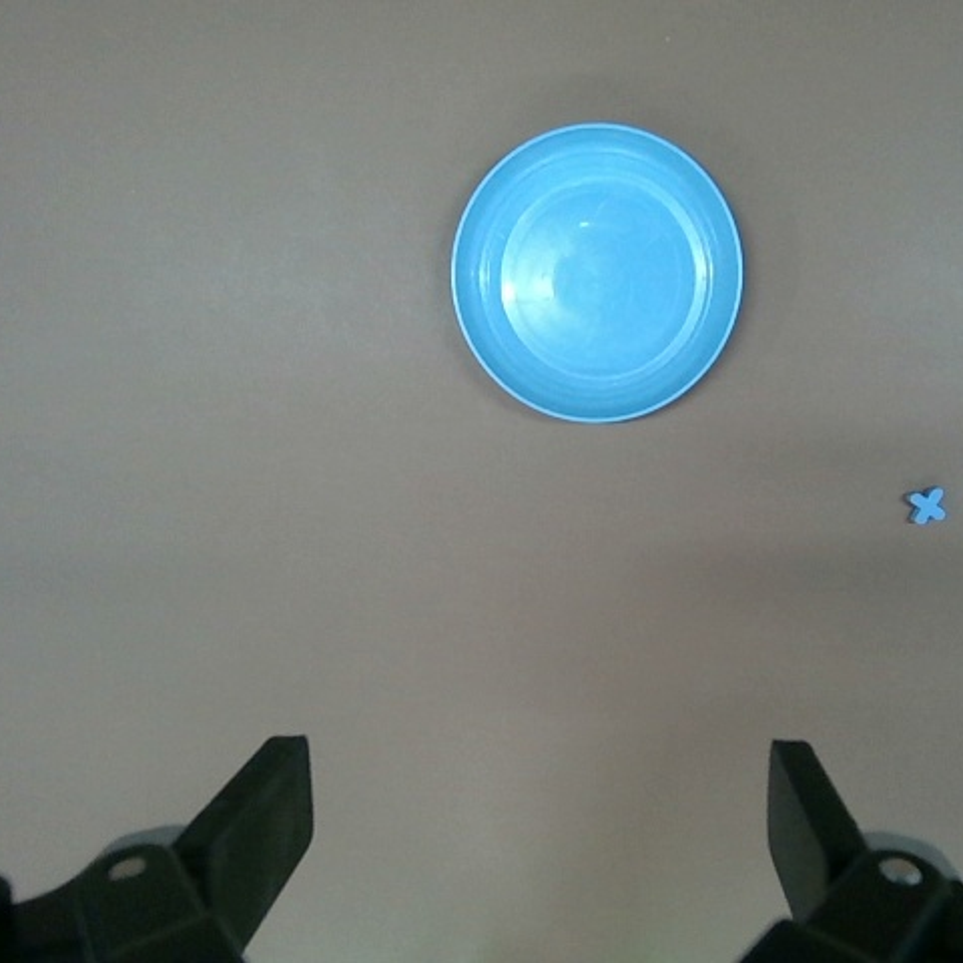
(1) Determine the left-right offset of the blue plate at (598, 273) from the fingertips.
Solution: Right by 1.7 cm.
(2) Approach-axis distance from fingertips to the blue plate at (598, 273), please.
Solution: 39.5 cm.
